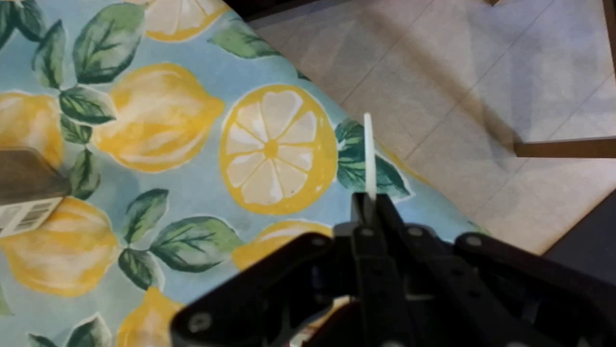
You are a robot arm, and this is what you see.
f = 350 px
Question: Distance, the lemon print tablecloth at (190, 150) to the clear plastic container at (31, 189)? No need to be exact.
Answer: approximately 9 cm

